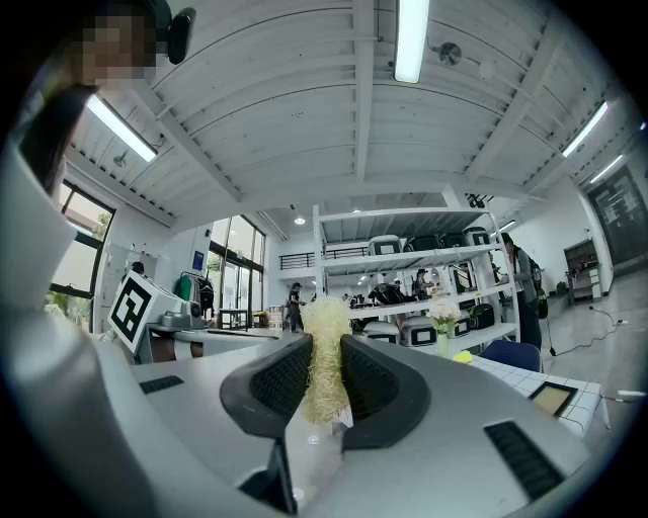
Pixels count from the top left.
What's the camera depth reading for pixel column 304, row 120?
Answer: 1.30 meters.
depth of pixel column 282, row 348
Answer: 0.08 meters.
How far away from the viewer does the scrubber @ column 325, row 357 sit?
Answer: 0.10 meters.
